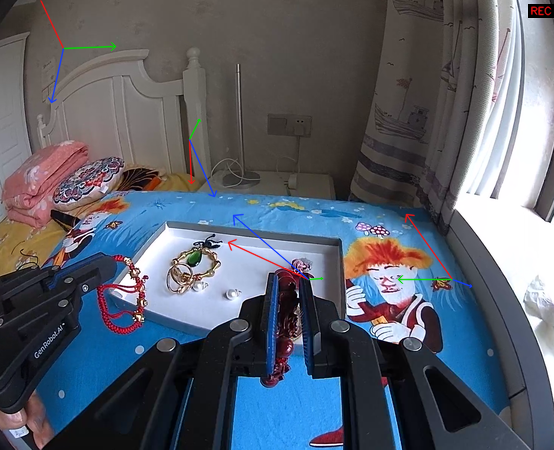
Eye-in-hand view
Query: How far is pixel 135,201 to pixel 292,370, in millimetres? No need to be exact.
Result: 490 mm
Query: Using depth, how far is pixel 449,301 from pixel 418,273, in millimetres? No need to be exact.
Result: 69 mm
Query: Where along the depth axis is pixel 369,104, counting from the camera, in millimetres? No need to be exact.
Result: 764 mm
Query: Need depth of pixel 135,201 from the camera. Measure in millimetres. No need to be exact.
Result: 478 mm
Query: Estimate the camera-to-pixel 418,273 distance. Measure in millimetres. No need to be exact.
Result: 304 mm
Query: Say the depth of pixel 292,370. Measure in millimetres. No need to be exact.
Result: 204 mm
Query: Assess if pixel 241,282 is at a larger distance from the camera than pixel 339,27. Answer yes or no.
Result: no
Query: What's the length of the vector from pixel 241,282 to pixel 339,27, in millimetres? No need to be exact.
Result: 914 mm
